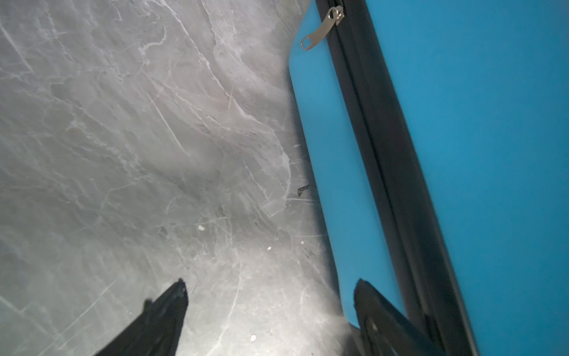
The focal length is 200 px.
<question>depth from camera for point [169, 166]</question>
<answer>18.4 cm.</answer>
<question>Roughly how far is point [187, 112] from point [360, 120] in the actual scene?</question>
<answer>16.2 cm.</answer>
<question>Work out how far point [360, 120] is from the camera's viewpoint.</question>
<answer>14.4 cm.</answer>
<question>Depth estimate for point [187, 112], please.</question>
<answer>20.2 cm.</answer>
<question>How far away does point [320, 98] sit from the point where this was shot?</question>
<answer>18.5 cm.</answer>
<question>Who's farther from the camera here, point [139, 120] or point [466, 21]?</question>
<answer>Point [139, 120].</answer>
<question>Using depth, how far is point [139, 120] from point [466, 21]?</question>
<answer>23.2 cm.</answer>
